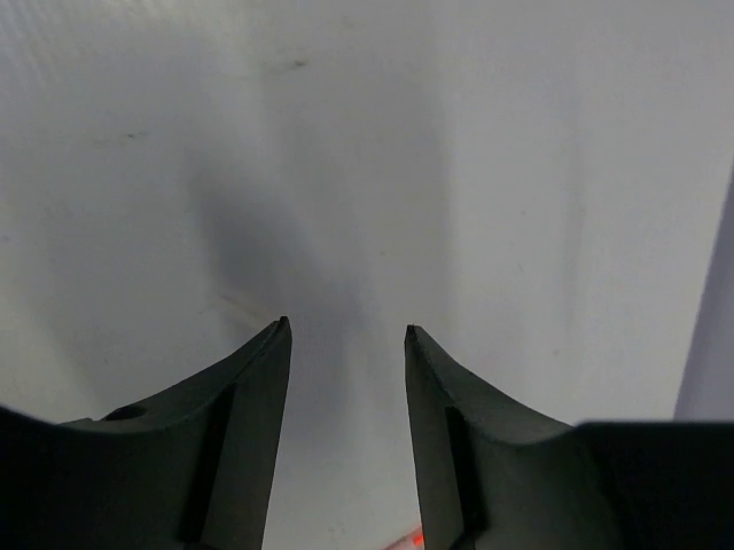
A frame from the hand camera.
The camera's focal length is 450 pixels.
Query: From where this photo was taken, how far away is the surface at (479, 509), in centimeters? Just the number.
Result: 6.0
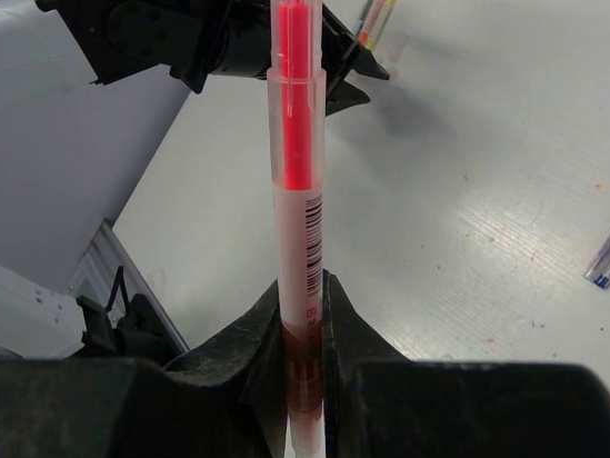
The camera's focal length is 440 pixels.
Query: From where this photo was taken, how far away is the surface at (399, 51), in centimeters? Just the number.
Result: 49.0
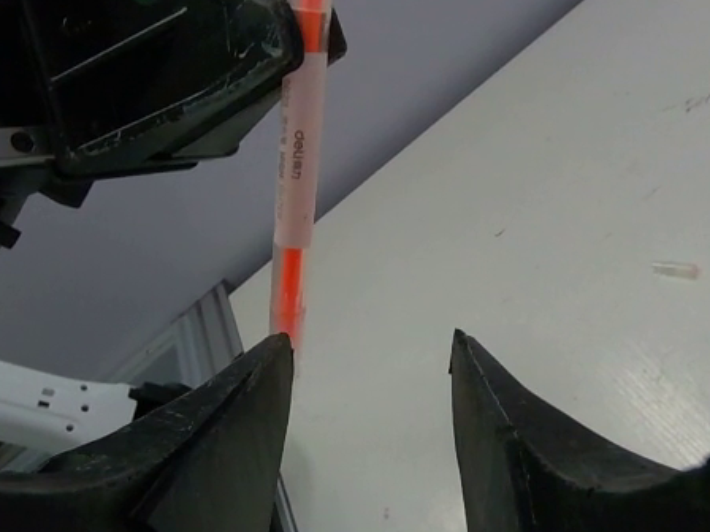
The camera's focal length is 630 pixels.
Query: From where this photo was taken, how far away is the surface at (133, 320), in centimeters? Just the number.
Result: 83.5
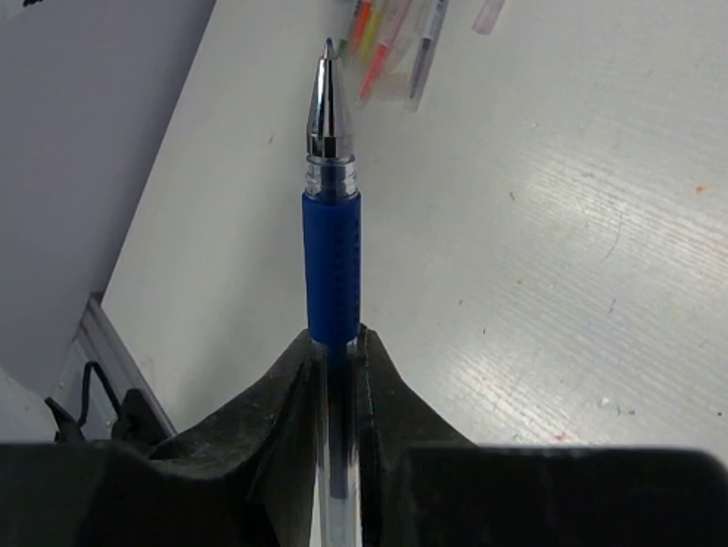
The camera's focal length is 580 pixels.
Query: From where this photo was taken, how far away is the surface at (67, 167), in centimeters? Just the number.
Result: 69.0
